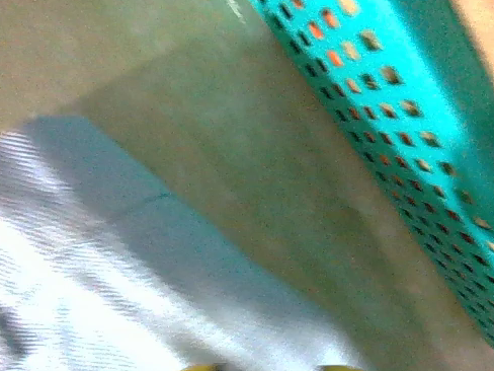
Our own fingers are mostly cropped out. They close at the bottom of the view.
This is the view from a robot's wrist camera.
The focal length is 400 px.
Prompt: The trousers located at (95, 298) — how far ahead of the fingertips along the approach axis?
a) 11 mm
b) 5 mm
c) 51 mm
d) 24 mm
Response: c)

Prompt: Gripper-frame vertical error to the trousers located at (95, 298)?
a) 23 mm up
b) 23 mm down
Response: b)

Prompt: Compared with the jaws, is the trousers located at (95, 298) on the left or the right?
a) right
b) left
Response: b)

